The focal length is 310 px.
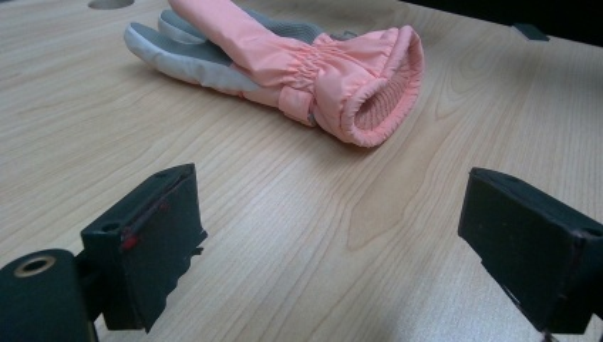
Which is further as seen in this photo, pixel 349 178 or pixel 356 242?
pixel 349 178

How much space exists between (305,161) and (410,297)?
3.51 inches

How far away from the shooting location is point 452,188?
168 mm

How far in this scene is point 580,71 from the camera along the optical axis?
27.9 centimetres

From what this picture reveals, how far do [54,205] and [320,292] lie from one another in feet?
0.442

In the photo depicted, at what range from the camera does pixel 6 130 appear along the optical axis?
0.189 m

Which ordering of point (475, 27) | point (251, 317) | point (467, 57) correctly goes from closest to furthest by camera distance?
point (251, 317)
point (467, 57)
point (475, 27)

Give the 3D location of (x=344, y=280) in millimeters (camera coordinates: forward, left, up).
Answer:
(129, -18, -45)

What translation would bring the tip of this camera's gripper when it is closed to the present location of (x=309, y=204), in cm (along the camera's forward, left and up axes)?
(4.3, 0.6, -0.9)

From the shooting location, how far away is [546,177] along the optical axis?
0.178 meters

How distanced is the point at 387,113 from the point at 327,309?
4.92 inches

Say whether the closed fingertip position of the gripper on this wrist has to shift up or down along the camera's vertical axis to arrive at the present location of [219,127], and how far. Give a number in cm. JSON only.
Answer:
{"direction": "up", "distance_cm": 3.6}

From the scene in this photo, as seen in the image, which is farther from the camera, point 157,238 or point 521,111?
point 521,111

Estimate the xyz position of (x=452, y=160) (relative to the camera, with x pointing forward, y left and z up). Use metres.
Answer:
(0.186, -0.091, 0.007)

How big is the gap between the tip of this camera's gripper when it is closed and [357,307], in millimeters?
48

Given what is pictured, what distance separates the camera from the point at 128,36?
222 millimetres

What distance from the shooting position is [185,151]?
18.2 cm

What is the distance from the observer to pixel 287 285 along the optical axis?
0.126 metres

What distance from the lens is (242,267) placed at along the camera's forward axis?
131mm

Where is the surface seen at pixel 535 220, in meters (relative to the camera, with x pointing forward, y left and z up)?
(0.067, -0.051, -0.011)

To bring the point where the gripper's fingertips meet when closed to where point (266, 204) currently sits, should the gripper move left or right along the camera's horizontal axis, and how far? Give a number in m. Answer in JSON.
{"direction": "left", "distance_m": 0.027}

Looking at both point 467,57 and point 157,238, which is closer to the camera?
point 157,238

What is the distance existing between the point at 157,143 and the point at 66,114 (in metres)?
0.073

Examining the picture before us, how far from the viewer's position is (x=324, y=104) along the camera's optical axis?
0.168 metres

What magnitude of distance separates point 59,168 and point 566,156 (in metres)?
0.301

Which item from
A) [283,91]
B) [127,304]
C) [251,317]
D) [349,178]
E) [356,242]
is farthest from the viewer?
[283,91]

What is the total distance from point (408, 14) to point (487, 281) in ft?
1.124
